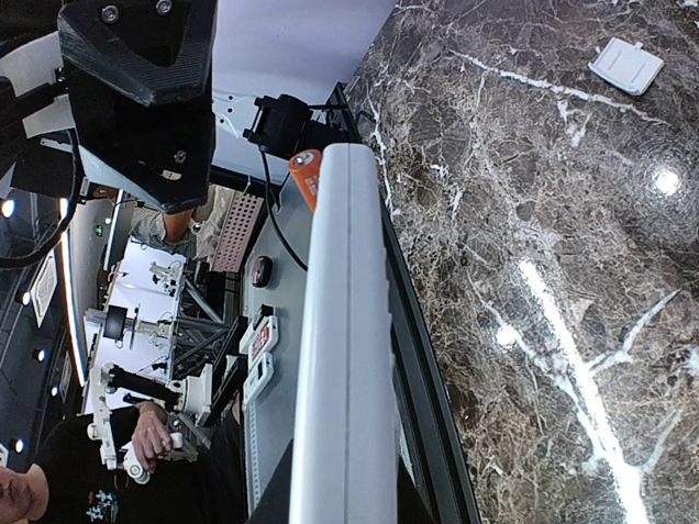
depth of pixel (473, 464): 9 in
depth of pixel (60, 279): 173 in
depth of pixel (533, 63): 10 in
depth of pixel (164, 368): 125 in
depth of pixel (257, 376): 24 in
depth of pixel (78, 345): 165 in
